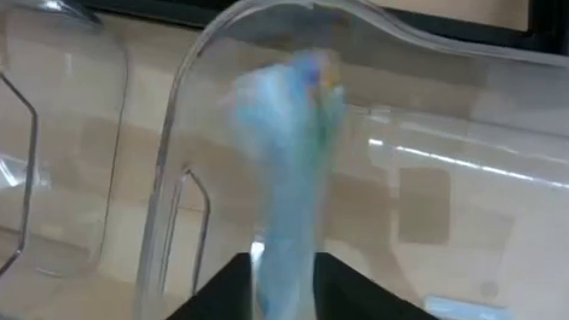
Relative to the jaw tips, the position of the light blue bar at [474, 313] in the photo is lower.
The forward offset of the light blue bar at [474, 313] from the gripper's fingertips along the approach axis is 6.0cm.
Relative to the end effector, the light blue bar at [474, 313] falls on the right.
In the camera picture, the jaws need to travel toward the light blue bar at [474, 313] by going down.
